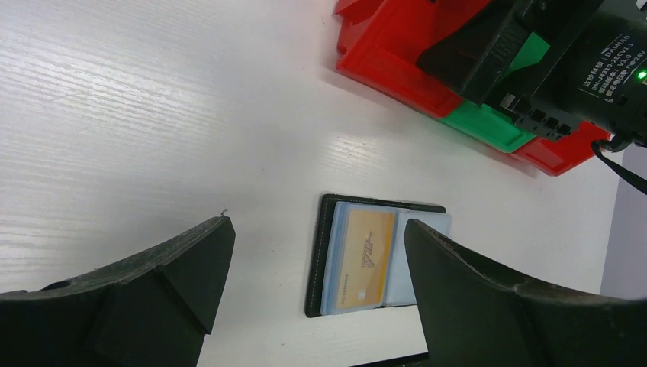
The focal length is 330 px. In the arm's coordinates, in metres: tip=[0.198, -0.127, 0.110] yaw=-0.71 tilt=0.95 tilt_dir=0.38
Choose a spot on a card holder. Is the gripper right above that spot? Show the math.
Card holder: pixel (331, 199)
Spot straight below the gripper: (244, 199)
Error right in the picture ≈ 0.071 m
Error up in the picture ≈ -0.004 m
Picture right, in the arm's axes = (cos(yaw), sin(yaw)) = (cos(-0.71), sin(-0.71)) = (0.758, -0.652)
Picture up, in the arm's axes = (-sin(yaw), cos(yaw)) = (0.652, 0.758)
Move = error right * picture right + error up * picture up = 0.071 * (0.758, -0.652) + (-0.004) * (0.652, 0.758) = (0.051, -0.049) m
Goal = tip + move = (0.198, -0.127) + (0.051, -0.049) = (0.249, -0.176) m
Distance to move = sqrt(0.051^2 + (-0.049)^2) = 0.071 m
Lined up (within 0.02 m)? 0.071 >= 0.02, so no
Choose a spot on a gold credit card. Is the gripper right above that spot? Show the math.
Gold credit card: pixel (367, 245)
Spot straight below the gripper: (244, 199)
Error right in the picture ≈ 0.108 m
Error up in the picture ≈ -0.047 m
Picture right, in the arm's axes = (cos(yaw), sin(yaw)) = (cos(-0.71), sin(-0.71)) = (0.758, -0.652)
Picture up, in the arm's axes = (-sin(yaw), cos(yaw)) = (0.652, 0.758)
Move = error right * picture right + error up * picture up = 0.108 * (0.758, -0.652) + (-0.047) * (0.652, 0.758) = (0.051, -0.106) m
Goal = tip + move = (0.198, -0.127) + (0.051, -0.106) = (0.249, -0.233) m
Distance to move = sqrt(0.051^2 + (-0.106)^2) = 0.118 m
Lined up (within 0.02 m)? 0.118 >= 0.02, so no
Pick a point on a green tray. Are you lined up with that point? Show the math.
Green tray: pixel (474, 120)
Spot straight below the gripper: (244, 199)
Error right in the picture ≈ 0.216 m
Error up in the picture ≈ 0.067 m
Picture right, in the arm's axes = (cos(yaw), sin(yaw)) = (cos(-0.71), sin(-0.71)) = (0.758, -0.652)
Picture up, in the arm's axes = (-sin(yaw), cos(yaw)) = (0.652, 0.758)
Move = error right * picture right + error up * picture up = 0.216 * (0.758, -0.652) + 0.067 * (0.652, 0.758) = (0.207, -0.090) m
Goal = tip + move = (0.198, -0.127) + (0.207, -0.090) = (0.405, -0.217) m
Distance to move = sqrt(0.207^2 + (-0.090)^2) = 0.226 m
Lined up (within 0.02 m)? 0.226 >= 0.02, so no
